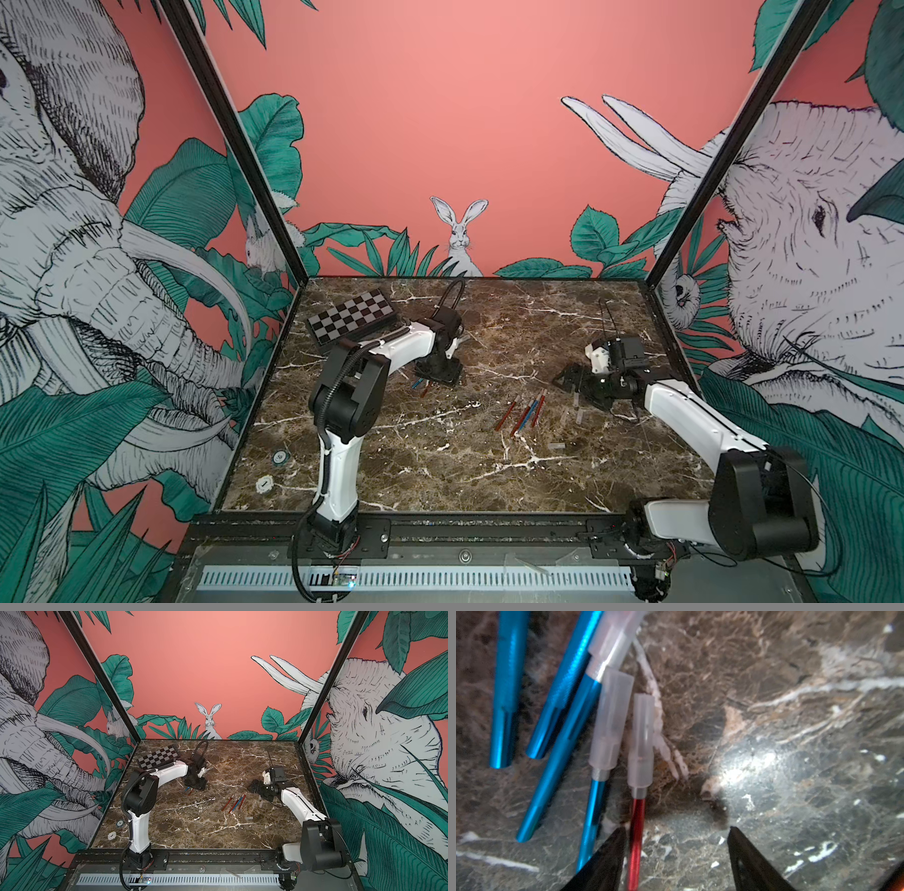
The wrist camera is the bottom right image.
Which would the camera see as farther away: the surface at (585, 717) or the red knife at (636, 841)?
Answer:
red knife at (636, 841)
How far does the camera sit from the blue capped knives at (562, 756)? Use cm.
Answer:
7.4
